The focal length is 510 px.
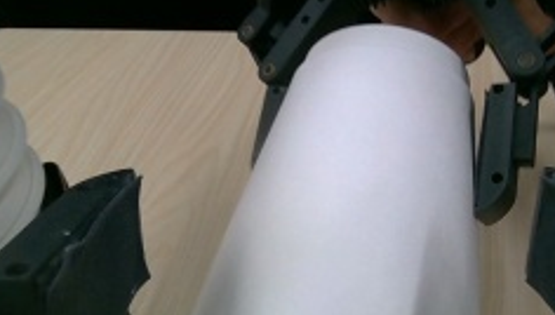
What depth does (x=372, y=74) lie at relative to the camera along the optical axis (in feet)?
0.475

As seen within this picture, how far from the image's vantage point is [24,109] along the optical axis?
1.475 ft

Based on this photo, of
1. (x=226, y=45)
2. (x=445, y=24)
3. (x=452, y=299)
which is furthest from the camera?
(x=226, y=45)

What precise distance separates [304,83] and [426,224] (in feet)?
0.193

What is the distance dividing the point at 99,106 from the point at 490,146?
0.362 m

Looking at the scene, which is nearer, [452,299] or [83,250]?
[83,250]

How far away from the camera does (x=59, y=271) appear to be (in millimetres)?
68

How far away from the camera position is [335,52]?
156 mm

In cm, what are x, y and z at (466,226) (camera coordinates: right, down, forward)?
(5.0, 1.8, 13.2)

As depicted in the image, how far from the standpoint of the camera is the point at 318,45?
0.167m

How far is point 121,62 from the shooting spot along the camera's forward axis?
0.501 metres

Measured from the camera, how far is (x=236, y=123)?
0.399m

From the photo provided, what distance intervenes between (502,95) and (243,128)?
0.263 meters

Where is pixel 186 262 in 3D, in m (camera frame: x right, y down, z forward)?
(-0.051, 0.059, 0.288)

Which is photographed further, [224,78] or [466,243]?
[224,78]

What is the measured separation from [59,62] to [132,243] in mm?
478

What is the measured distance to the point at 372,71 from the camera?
0.478 feet

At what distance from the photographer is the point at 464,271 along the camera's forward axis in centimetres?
12.4

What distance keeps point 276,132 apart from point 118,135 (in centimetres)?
27.4

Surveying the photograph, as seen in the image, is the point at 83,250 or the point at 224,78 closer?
the point at 83,250

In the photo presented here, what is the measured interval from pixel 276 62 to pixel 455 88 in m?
0.068

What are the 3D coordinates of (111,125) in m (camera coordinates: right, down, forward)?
(-0.133, -0.025, 0.411)

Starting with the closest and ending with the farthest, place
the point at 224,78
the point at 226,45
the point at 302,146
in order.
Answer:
1. the point at 302,146
2. the point at 224,78
3. the point at 226,45
